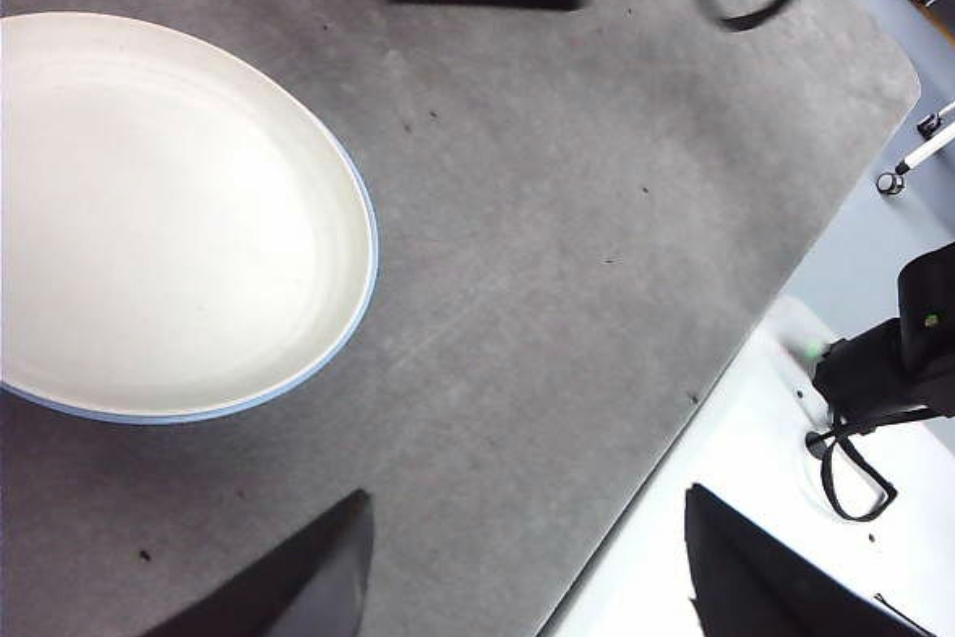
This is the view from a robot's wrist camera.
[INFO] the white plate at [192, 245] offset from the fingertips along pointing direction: 8.3 inches
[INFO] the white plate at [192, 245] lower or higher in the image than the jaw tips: higher
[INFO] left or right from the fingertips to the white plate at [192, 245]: left
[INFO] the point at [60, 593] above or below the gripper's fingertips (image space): below
